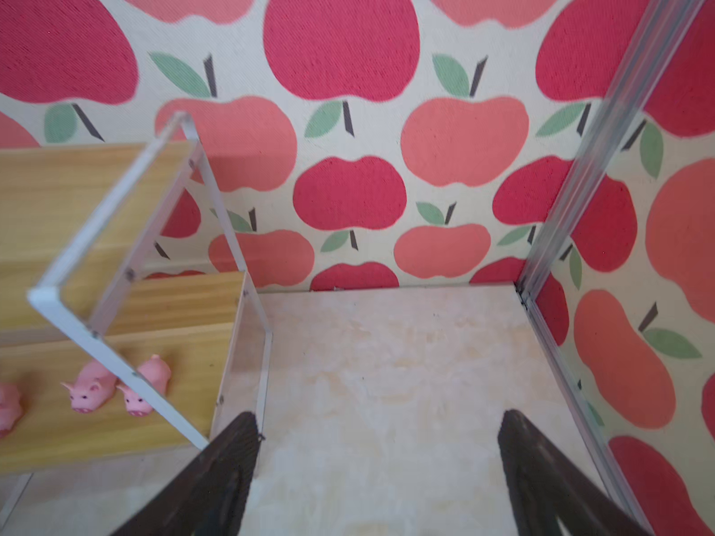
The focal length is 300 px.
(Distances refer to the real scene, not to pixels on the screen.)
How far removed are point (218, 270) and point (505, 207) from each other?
0.552 m

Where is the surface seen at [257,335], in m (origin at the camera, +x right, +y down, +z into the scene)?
(-0.175, 0.110, 0.551)

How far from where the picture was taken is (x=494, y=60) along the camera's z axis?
378 mm

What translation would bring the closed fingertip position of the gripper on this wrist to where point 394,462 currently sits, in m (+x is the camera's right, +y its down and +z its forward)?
(0.046, 0.197, 0.315)

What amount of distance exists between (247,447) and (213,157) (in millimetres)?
452

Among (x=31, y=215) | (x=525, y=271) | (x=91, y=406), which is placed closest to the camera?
(x=31, y=215)

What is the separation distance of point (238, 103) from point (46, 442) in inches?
15.41

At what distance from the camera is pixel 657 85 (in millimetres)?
359

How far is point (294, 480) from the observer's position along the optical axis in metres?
0.404

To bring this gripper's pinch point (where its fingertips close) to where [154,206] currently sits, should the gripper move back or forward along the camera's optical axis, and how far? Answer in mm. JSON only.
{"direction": "forward", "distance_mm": 136}

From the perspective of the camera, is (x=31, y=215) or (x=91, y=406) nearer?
(x=31, y=215)

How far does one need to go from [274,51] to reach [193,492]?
1.394ft

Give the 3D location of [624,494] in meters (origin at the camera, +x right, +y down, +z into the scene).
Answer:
(0.348, 0.274, 0.376)

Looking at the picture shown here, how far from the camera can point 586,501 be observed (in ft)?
0.208

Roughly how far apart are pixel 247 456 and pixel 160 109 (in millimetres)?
463

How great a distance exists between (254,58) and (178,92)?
4.32 inches

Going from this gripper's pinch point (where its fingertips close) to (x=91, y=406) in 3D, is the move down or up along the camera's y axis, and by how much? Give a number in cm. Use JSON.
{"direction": "down", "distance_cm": 7.3}

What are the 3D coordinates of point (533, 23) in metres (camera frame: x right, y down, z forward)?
(0.219, -0.283, 0.349)

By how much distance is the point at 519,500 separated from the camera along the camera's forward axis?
0.083 m

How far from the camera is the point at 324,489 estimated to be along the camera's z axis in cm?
39.6

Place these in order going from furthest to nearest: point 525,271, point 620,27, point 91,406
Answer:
1. point 525,271
2. point 620,27
3. point 91,406

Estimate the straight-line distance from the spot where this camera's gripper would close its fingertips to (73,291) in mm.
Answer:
191

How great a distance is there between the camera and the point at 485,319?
0.555 metres

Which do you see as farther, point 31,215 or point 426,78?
point 426,78

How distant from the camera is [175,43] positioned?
362mm

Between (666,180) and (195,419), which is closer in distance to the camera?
(195,419)

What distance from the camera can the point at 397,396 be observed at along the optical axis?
0.469 m
